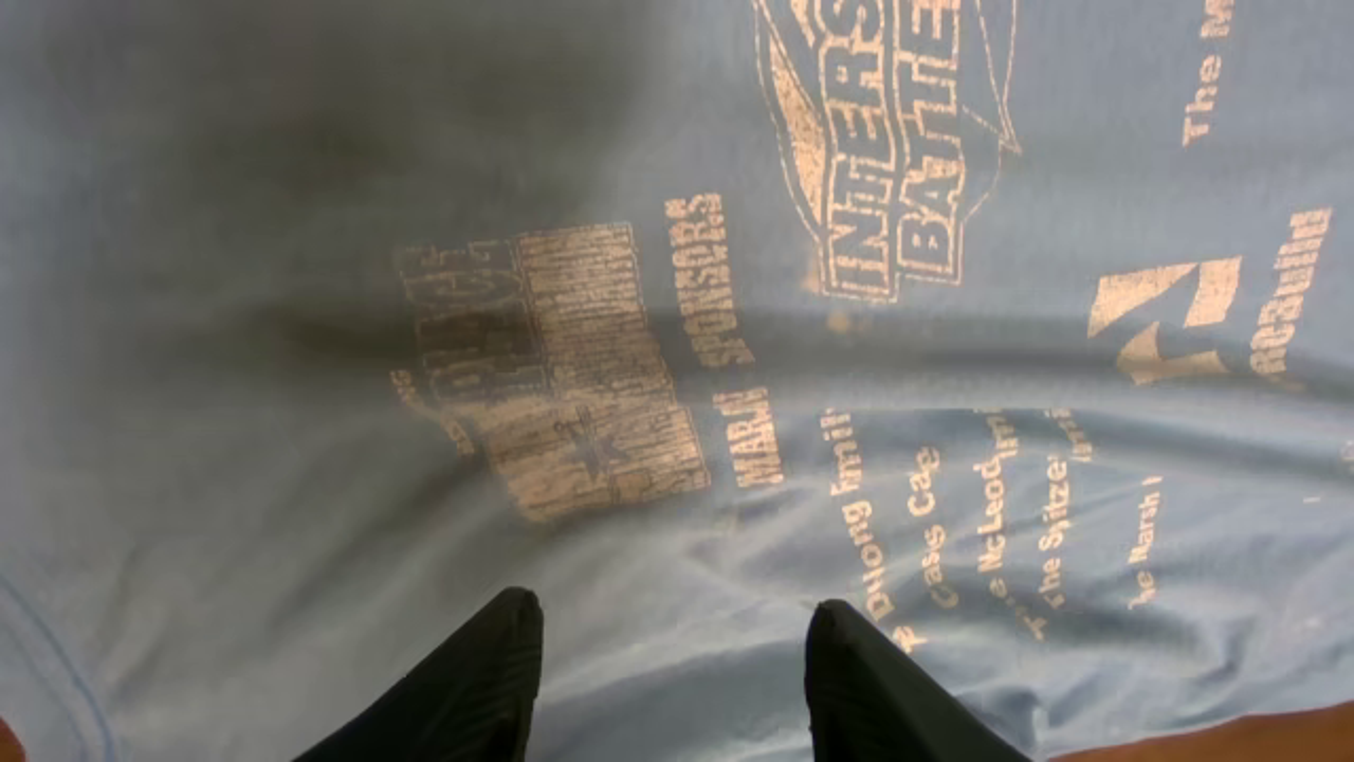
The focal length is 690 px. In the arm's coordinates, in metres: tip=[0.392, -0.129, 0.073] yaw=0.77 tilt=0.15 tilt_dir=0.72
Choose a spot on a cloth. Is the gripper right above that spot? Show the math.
Cloth: at (633, 318)
Where the gripper would land: (629, 373)
Offset right in the picture ≈ 0.002 m
Offset up in the picture ≈ 0.015 m
Picture right, in the arm's axes = (cos(yaw), sin(yaw)) = (cos(0.77), sin(0.77)) = (0.718, 0.696)
Picture up, in the arm's axes = (-sin(yaw), cos(yaw)) = (-0.696, 0.718)
Move = offset right × picture right + offset up × picture up = 0.002 × (0.718, 0.696) + 0.015 × (-0.696, 0.718) = (-0.009, 0.012) m
New position = tip + move = (0.392, -0.129) + (-0.009, 0.012) = (0.383, -0.117) m
Length of the move = √((-0.009)² + 0.012²) = 0.015 m
Lined up (within 0.02 m)? 0.015 < 0.02, so yes
